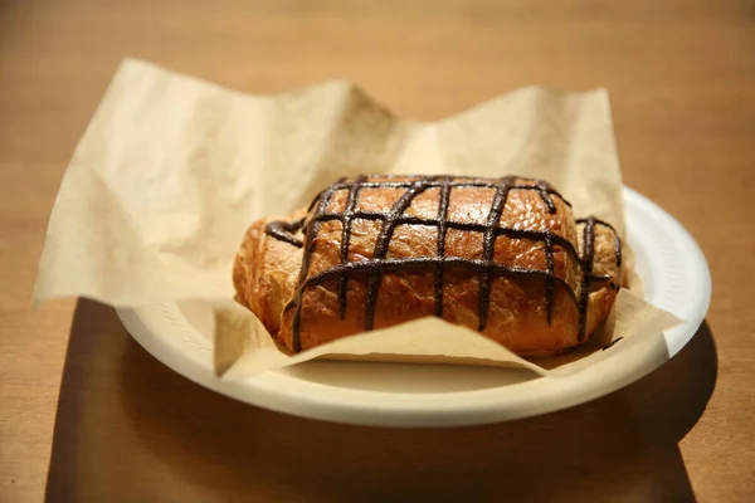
Of the baked bread roll and the beige parchment paper at [271, 165], the camera is farther from the beige parchment paper.
Between the white paper plate at [446, 385] and the beige parchment paper at [271, 165], the distance is 6.6 inches.
From the look of it, the white paper plate is 16.4 inches from the camera.
A straight line from the spot at [466, 230] to the baked bread roll at [433, 262] would be 0.7 inches long.
The estimated depth of the spot at [448, 149] from the camera is 21.9 inches.
Ranking the spot at [86, 86] and the spot at [727, 428] by depth, the farther comes out as the spot at [86, 86].
Seen from the camera, the spot at [466, 230] lies at a depth of 17.1 inches.
